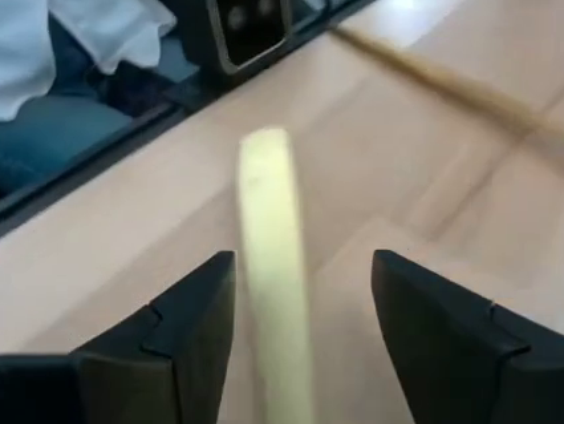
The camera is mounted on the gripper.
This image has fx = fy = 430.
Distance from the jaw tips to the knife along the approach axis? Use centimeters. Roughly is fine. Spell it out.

One centimetre

